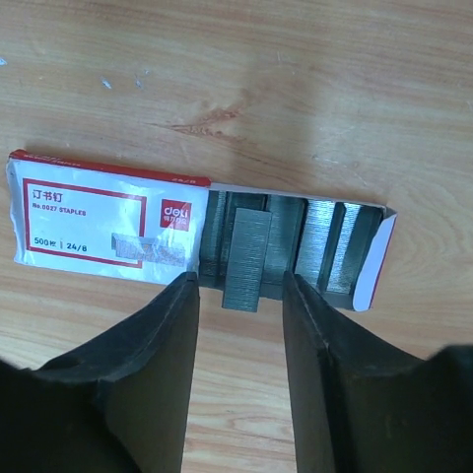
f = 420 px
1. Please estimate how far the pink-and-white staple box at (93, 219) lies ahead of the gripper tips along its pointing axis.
Roughly 1.5 centimetres.
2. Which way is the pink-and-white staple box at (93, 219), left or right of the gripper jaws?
The answer is left.
